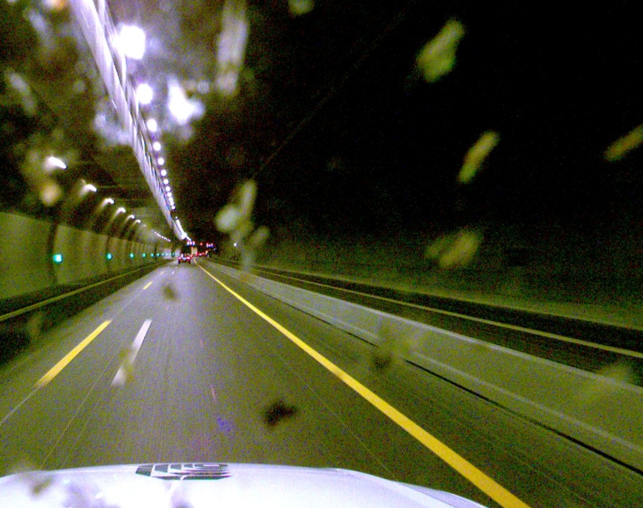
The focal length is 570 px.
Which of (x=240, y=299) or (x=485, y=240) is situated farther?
(x=485, y=240)

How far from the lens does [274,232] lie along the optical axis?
62701 millimetres

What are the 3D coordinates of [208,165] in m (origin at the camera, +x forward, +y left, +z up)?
(41.95, 8.64, 6.62)

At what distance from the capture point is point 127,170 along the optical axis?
74.6 ft

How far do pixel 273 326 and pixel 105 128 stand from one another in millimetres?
8238

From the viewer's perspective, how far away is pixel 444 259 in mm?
24469

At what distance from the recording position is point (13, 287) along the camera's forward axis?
18616mm

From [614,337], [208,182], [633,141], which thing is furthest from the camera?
[208,182]

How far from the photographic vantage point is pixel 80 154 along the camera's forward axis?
21.5 meters

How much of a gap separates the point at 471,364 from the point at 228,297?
13.3 m

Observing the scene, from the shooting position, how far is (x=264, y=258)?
7318 cm

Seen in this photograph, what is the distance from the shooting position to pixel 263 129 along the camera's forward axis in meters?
29.5

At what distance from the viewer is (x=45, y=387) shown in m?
6.02

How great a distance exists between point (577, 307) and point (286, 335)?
833cm

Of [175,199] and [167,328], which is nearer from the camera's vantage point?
[167,328]

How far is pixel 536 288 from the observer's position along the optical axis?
61.0 ft

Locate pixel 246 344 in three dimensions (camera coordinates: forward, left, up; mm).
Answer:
(9557, 1317, -1505)

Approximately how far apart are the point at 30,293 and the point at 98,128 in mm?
8879

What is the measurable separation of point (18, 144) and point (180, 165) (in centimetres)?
2469

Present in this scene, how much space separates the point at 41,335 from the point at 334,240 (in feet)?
102

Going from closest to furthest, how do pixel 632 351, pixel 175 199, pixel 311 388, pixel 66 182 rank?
pixel 311 388
pixel 632 351
pixel 66 182
pixel 175 199

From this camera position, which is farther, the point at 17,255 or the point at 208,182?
the point at 208,182

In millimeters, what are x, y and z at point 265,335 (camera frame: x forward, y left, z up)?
(10548, 1107, -1481)
